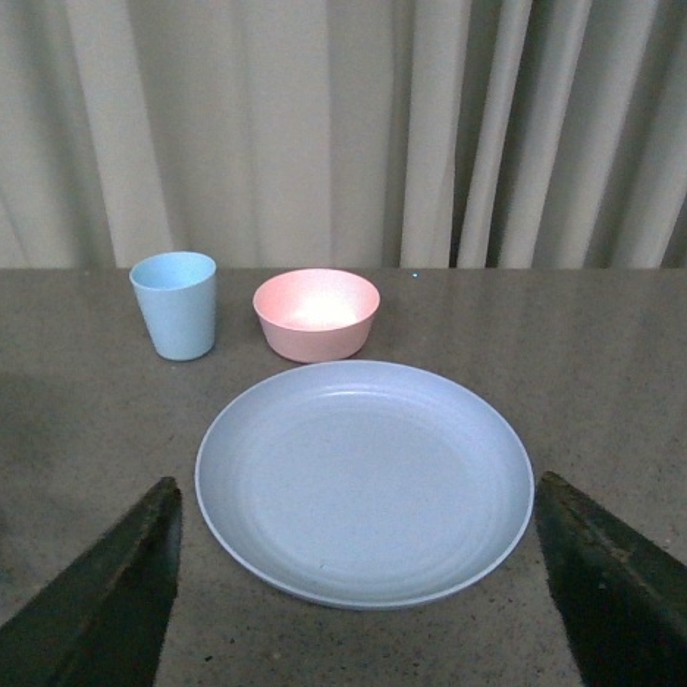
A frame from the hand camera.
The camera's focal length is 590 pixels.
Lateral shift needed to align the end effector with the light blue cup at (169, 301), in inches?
left 5.1
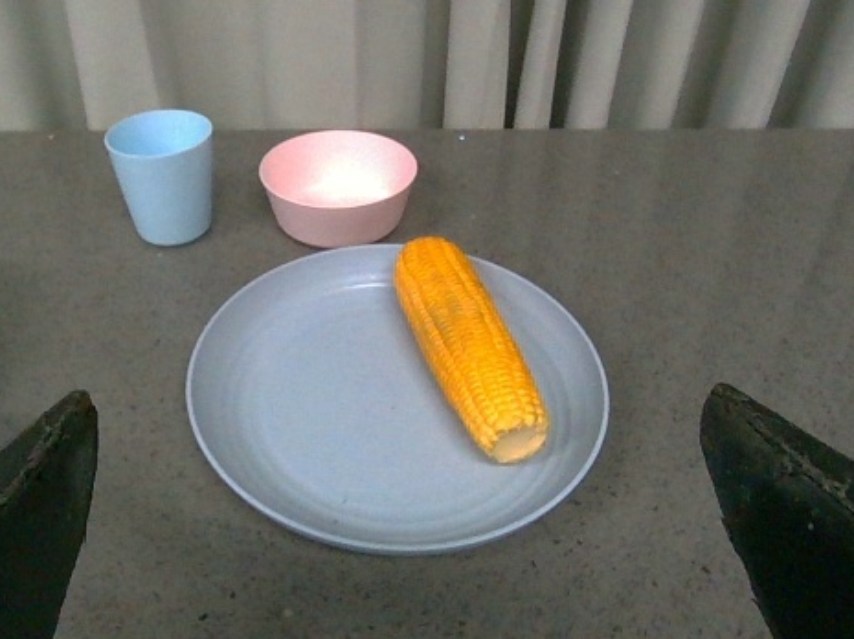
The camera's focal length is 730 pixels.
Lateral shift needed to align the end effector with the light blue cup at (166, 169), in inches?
left 5.0
